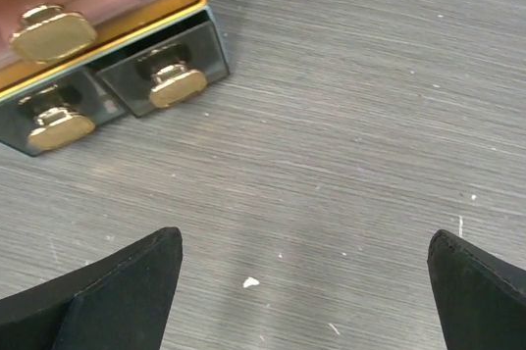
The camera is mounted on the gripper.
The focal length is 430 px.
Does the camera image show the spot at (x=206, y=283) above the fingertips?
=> No.
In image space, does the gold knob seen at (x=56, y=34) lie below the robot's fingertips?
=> No.
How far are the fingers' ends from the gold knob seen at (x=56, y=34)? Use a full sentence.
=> The gap between the jaw tips and the gold knob seen at (x=56, y=34) is about 16.8 centimetres.
